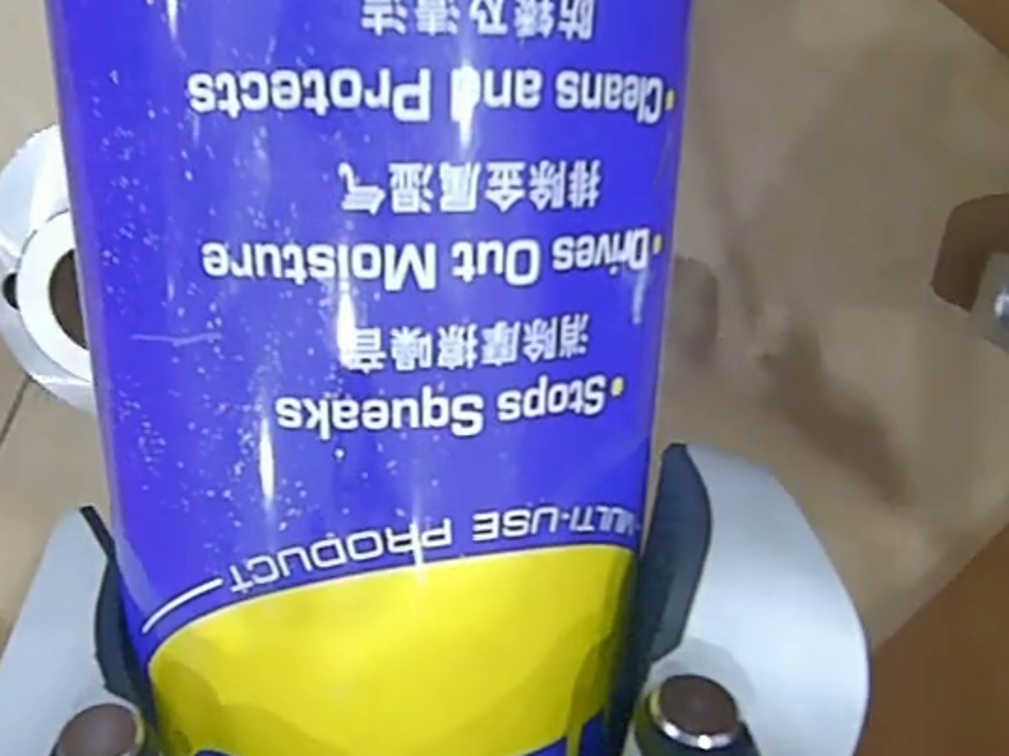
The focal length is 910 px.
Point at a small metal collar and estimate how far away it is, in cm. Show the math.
Position in the image: (40, 269)
Endpoints: (13, 156), (43, 388)
Span in the image = √((43 − 13)² + (388 − 156)²) = 234 px
True span ≈ 4.1 cm
Depth = focal length × true span / span in the image = 910 × 4.1 / 234 = 15.9 cm
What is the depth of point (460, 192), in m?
0.072
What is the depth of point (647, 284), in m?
0.088
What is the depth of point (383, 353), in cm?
7.6
